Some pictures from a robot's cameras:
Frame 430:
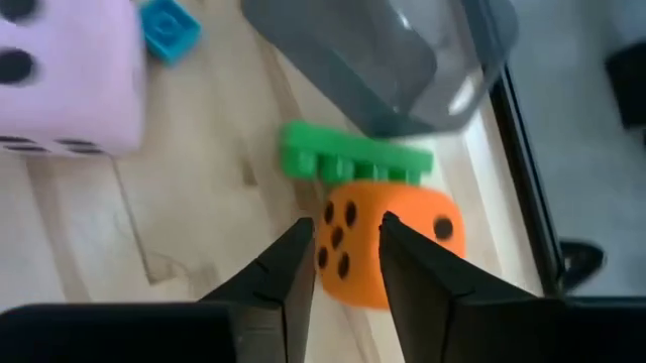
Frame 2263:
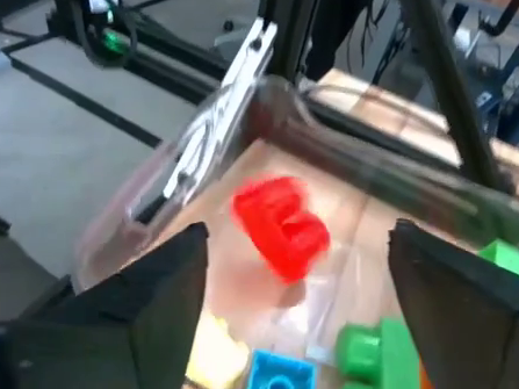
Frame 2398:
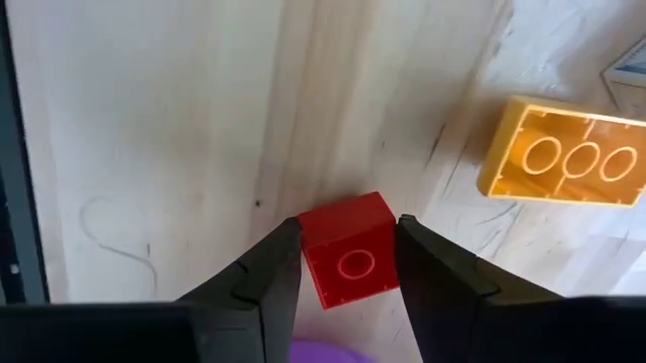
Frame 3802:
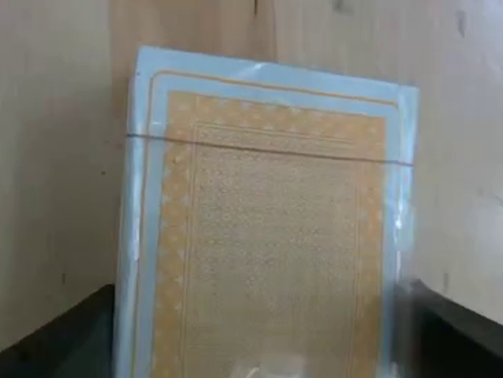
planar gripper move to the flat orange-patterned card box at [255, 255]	left: 0.4 cm; up: 2.3 cm
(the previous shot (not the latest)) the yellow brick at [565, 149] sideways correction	right: 7.1 cm
